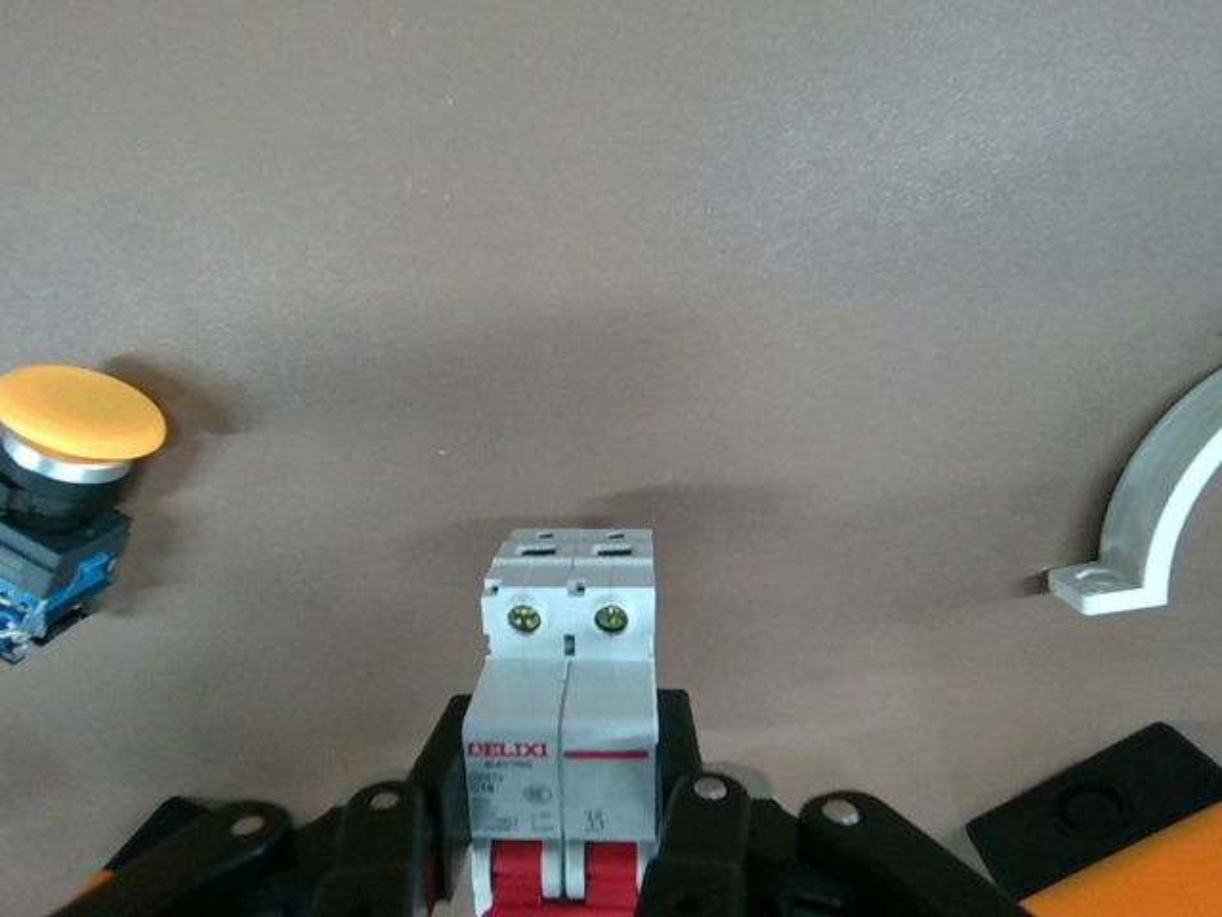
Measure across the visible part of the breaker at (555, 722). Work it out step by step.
Actual span ≈ 3.4 cm
Edge pixels: (464, 724), (657, 720)
Span in the image = √((657 - 464)² + (724 - 720)²) = 193 px
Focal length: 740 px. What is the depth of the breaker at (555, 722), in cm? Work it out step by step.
Distance = focal length × actual span / span in the image = 740 × 3.4 / 193 = 13.0 cm
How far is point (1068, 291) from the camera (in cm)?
19.6
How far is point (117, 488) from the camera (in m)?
0.210
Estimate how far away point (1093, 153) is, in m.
0.187
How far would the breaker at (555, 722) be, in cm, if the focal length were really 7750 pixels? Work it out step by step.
Distance = focal length × actual span / span in the image = 7750 × 3.4 / 193 = 136.5 cm
